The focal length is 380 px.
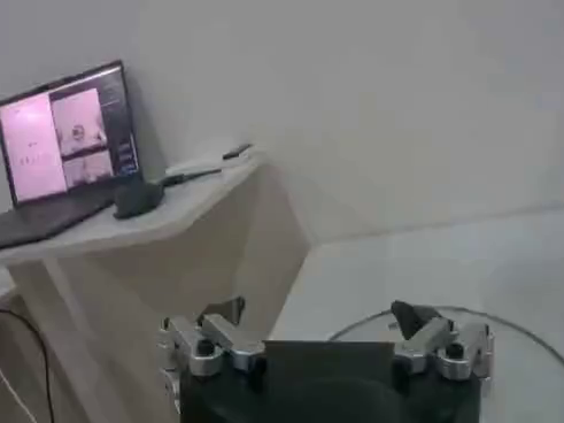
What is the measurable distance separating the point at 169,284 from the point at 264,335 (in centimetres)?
27.4

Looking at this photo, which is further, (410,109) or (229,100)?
(229,100)

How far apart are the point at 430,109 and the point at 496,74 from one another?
0.116 meters

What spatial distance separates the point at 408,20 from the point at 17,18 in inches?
32.44

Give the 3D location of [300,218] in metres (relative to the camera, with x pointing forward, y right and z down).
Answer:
(0.800, 0.040, 0.016)

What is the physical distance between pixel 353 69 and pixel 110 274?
2.627 feet

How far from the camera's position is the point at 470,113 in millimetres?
636

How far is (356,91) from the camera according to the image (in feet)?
2.234

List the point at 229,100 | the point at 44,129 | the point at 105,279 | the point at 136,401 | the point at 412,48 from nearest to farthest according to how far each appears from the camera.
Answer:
the point at 412,48, the point at 229,100, the point at 44,129, the point at 105,279, the point at 136,401

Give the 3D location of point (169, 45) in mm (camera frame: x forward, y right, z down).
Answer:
(763, -223, -330)

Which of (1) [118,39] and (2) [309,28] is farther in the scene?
(1) [118,39]

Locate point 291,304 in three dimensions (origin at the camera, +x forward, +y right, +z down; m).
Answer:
(0.618, 0.016, 0.151)

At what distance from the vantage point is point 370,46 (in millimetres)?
650

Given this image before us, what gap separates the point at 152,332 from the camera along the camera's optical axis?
106.7 centimetres

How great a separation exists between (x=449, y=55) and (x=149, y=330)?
3.226 feet

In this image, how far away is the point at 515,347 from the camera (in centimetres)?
39.9

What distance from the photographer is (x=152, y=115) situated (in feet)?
2.707

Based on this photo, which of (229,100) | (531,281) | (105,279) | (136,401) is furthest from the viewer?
(136,401)

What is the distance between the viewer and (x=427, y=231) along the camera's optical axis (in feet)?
2.303

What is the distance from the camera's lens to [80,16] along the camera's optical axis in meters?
0.802

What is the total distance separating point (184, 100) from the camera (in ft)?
2.597

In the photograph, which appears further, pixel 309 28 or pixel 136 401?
pixel 136 401

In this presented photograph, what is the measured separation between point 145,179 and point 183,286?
282mm
